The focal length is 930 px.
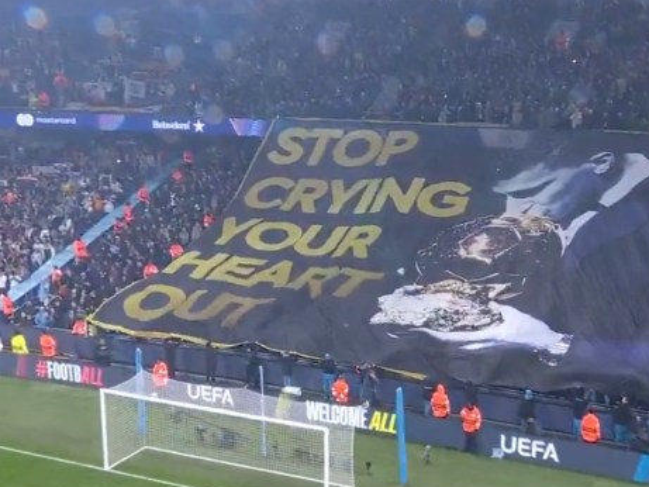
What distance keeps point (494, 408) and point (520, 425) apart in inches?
51.2

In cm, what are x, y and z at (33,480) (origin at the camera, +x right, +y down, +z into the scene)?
(-559, 461, 1868)

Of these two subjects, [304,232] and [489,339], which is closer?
[489,339]

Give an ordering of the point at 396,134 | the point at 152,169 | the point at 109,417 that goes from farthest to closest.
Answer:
the point at 152,169
the point at 396,134
the point at 109,417

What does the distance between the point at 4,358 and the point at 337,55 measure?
54.3 ft

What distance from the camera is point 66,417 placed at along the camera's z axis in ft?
73.8

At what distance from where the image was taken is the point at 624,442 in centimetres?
1864

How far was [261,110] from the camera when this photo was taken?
33.9 m

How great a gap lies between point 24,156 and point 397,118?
17454 mm

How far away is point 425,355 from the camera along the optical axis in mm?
22630

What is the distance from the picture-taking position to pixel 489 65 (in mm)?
32078

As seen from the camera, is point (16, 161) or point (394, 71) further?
point (16, 161)

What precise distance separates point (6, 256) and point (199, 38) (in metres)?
13.2

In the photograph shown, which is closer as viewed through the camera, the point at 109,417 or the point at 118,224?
the point at 109,417

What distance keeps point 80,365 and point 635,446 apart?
46.6 feet

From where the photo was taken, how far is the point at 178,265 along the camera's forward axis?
28631 mm

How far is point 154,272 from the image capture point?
28799mm

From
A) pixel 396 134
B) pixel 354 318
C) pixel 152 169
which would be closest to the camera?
pixel 354 318

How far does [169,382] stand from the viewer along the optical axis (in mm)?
22031

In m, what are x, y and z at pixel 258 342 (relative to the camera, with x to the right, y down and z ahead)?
(-1.72, 2.63, 24.84)

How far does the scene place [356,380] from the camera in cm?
2241

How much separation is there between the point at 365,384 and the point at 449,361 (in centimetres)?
227

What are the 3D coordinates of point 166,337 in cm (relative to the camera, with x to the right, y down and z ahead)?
(-422, 256, 2586)
